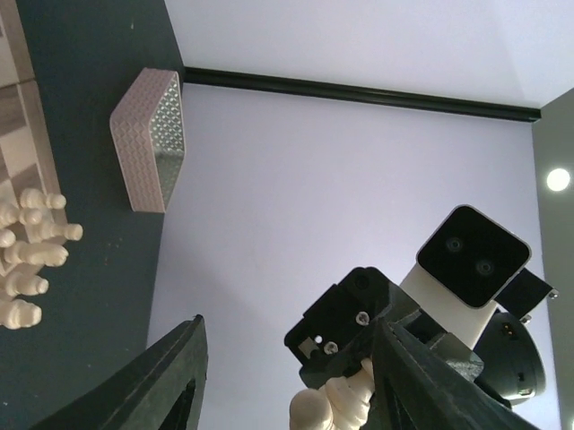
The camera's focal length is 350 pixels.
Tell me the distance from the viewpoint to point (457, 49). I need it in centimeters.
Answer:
74.5
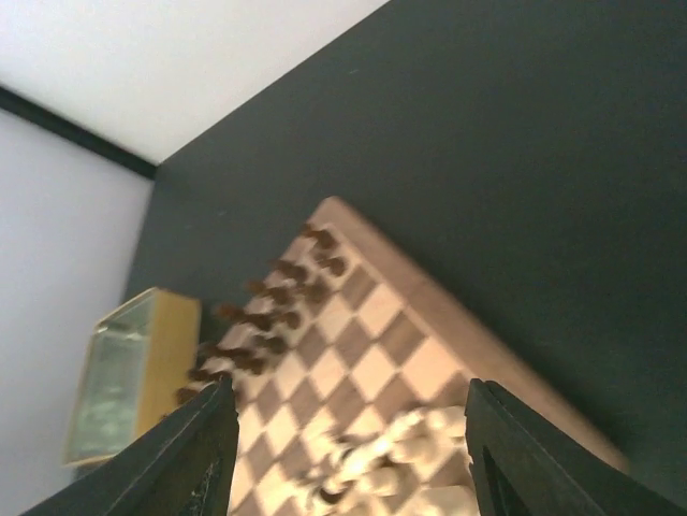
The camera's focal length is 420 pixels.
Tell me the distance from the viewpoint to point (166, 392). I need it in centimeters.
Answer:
44.8
